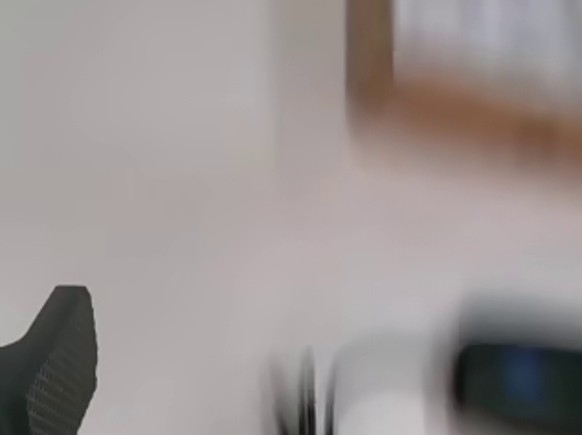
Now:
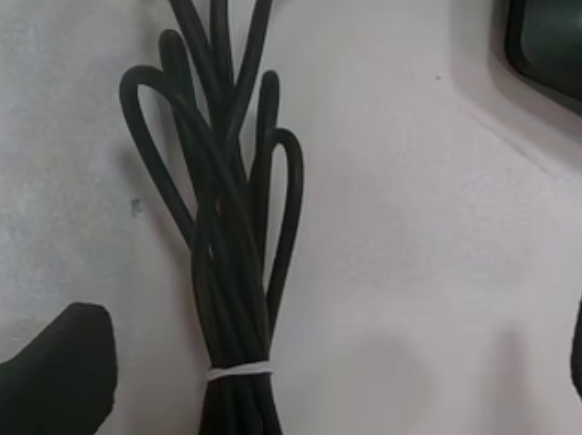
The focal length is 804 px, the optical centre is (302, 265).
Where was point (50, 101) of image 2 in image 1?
out of view
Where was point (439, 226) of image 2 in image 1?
out of view
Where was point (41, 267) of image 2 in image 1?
out of view
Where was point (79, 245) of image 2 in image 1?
out of view
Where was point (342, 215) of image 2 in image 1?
out of view
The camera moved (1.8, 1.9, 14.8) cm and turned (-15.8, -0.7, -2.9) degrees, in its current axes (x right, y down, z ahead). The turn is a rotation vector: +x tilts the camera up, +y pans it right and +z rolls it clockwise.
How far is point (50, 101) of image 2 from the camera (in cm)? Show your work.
In image 1: out of view, so can't triangulate
Depth by eye ~ 16.7 cm
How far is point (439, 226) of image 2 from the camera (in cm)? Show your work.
In image 1: out of view, so can't triangulate
Depth by eye ~ 18.9 cm
